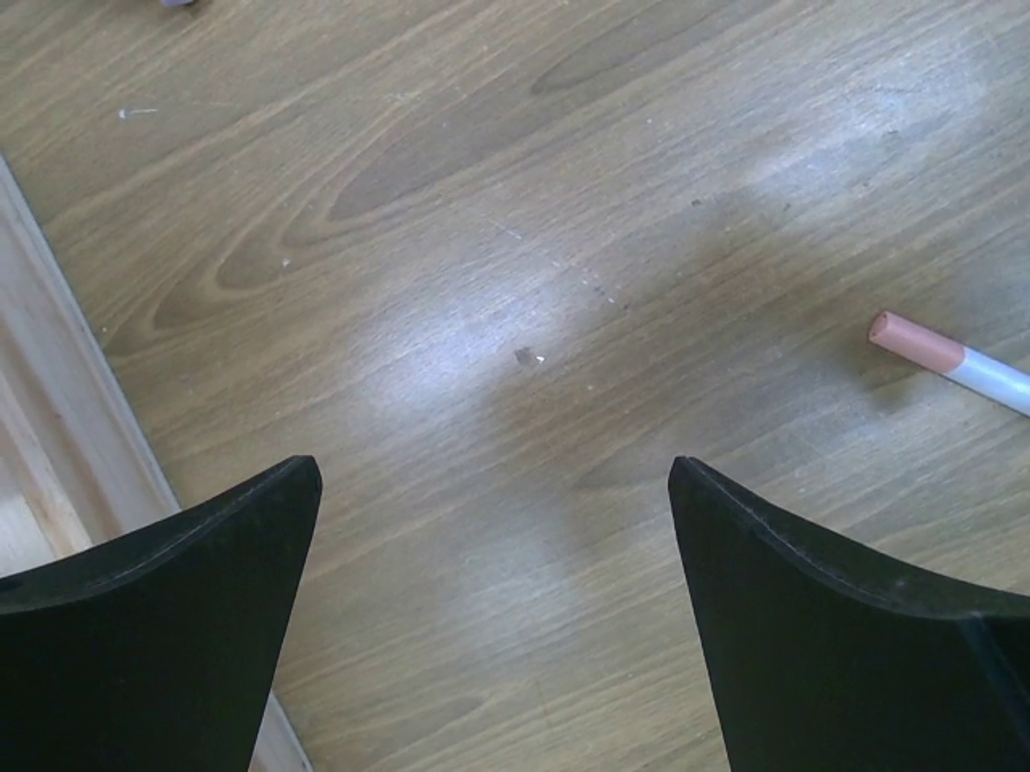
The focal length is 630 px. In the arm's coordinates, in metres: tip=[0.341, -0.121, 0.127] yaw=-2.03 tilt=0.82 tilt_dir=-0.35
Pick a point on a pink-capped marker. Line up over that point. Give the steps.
Pink-capped marker: at (959, 362)
Going straight down, the gripper lands at: (533, 422)
Gap right in the picture ≈ 0.157 m
Gap up in the picture ≈ 0.025 m
Picture right, in the arm's axes = (cos(yaw), sin(yaw)) = (cos(-2.03), sin(-2.03)) = (-0.443, -0.896)
Picture up, in the arm's axes = (-sin(yaw), cos(yaw)) = (0.896, -0.443)
Move = gap right · picture right + gap up · picture up = 0.157 · (-0.443, -0.896) + 0.025 · (0.896, -0.443) = (-0.047, -0.152) m
Target = tip + move = (0.341, -0.121) + (-0.047, -0.152) = (0.294, -0.273) m
Length of the move = √((-0.047)² + (-0.152)²) = 0.159 m
Lined up before the move (within 0.02 m)? 0.159 ≥ 0.02, so no
